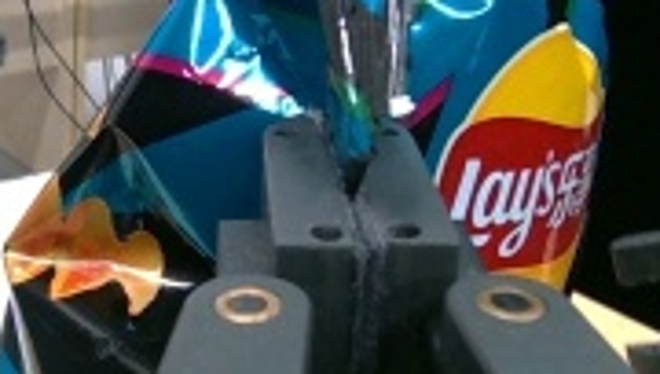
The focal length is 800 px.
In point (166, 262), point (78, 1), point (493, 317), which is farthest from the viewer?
point (78, 1)

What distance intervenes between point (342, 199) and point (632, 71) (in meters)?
1.300

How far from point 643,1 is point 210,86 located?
1253 mm

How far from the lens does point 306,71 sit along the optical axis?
123mm

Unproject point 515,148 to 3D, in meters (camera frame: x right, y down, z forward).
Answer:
(0.033, -0.007, 0.148)

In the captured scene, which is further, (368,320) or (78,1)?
(78,1)

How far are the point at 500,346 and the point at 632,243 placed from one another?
40.4 cm

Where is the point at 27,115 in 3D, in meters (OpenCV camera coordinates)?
(-0.743, -0.174, 1.879)

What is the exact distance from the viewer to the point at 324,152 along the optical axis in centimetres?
10.7

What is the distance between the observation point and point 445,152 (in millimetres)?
140

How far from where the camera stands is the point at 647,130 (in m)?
1.304

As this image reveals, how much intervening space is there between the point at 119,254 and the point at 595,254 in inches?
53.74

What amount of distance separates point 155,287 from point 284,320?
6.3 centimetres

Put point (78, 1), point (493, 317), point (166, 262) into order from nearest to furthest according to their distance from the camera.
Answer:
point (493, 317) < point (166, 262) < point (78, 1)

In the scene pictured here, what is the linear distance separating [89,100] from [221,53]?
5.806 ft

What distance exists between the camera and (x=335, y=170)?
0.326 feet

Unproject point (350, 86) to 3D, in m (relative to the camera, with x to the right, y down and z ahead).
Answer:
(0.002, -0.014, 0.109)

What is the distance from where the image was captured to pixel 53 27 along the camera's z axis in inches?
64.88

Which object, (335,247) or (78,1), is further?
(78,1)

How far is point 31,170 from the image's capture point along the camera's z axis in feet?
6.345

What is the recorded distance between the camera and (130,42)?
1822 mm

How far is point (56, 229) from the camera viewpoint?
0.135 m
